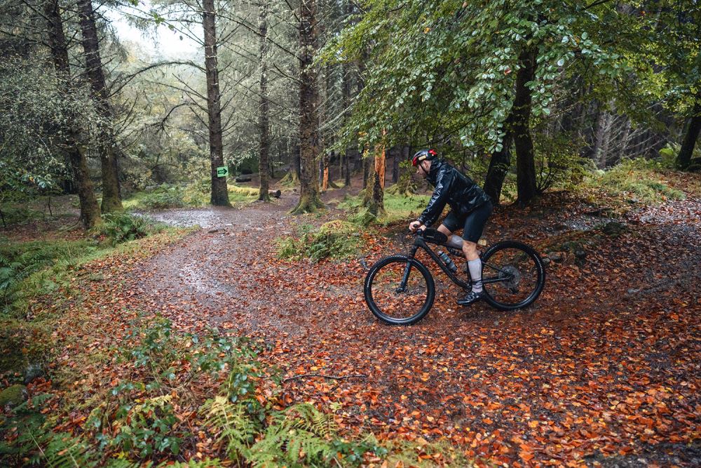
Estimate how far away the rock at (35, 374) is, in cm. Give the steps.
Endpoints: (24, 381), (45, 368)
True size ≈ 31.4 cm
Size in pixels = √((45 − 24)² + (381 − 368)²) = 25 px
Focal length ≈ 360 px
Depth = focal length × true size / size in pixels = 360 × 31.4 / 25 = 452.2 cm
